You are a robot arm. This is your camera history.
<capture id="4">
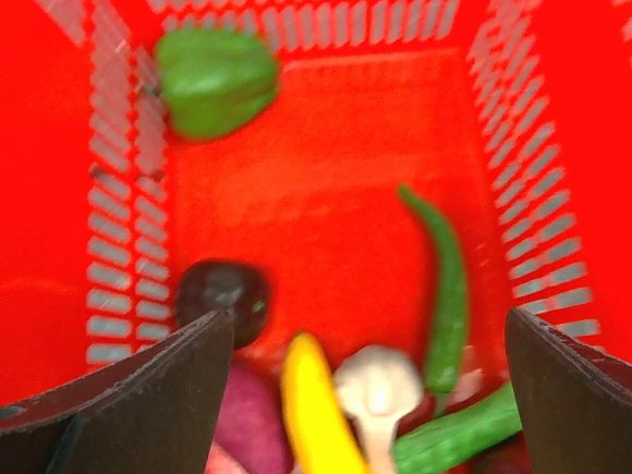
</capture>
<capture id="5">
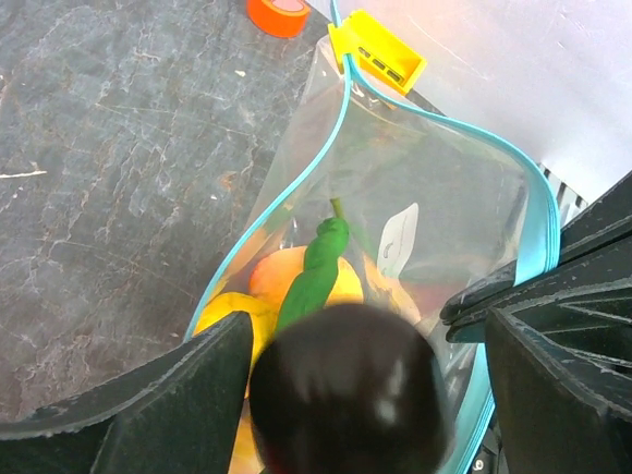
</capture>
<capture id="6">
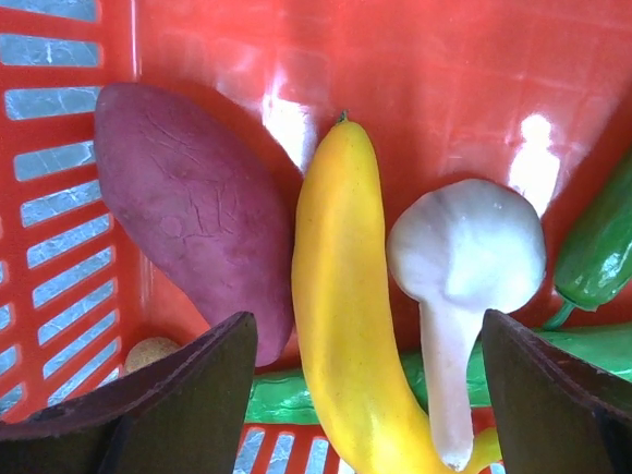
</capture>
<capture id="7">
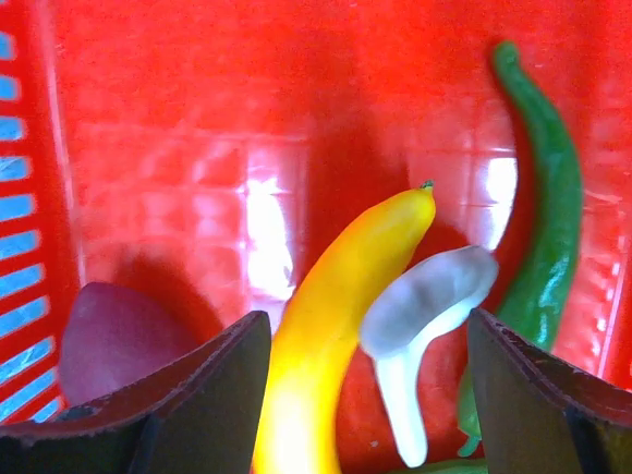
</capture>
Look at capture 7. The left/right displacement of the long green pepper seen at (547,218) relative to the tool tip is 71 millimetres to the right.
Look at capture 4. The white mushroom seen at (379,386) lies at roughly 324 millimetres from the camera.
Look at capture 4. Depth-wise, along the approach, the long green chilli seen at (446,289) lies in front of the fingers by 121 millimetres.
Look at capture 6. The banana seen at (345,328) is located 14 millimetres from the end effector's fingertips.
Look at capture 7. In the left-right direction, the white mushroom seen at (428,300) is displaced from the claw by 21 millimetres to the right.
